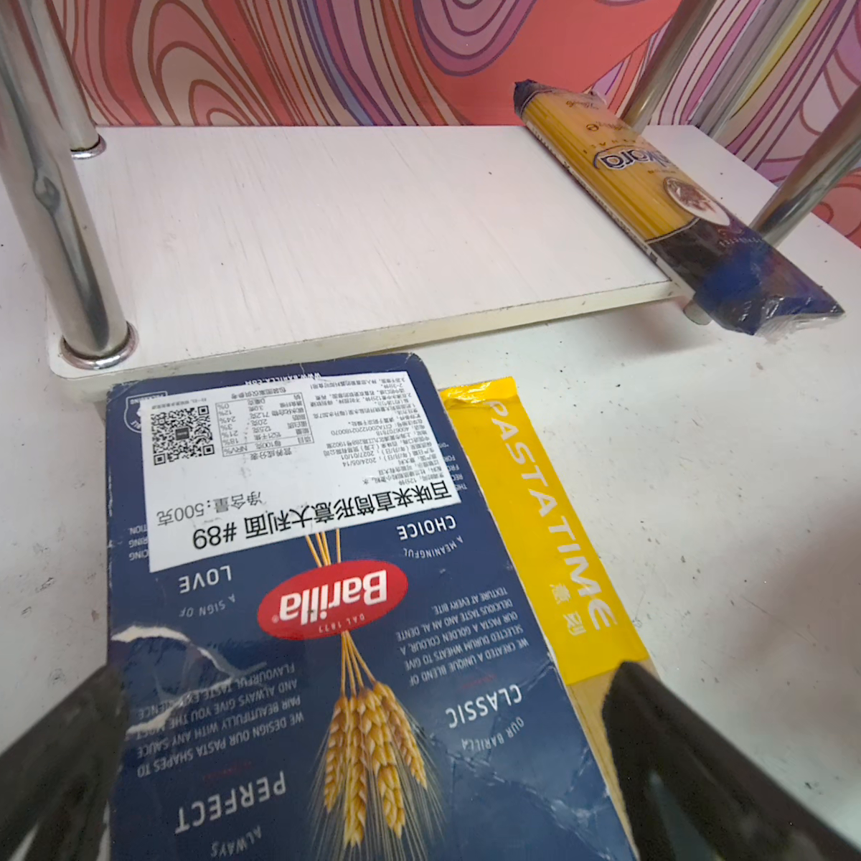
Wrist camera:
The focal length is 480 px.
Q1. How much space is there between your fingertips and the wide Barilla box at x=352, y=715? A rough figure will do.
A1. 6 centimeters

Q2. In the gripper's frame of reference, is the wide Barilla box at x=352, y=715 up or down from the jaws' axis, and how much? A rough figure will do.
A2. down: 5 centimeters

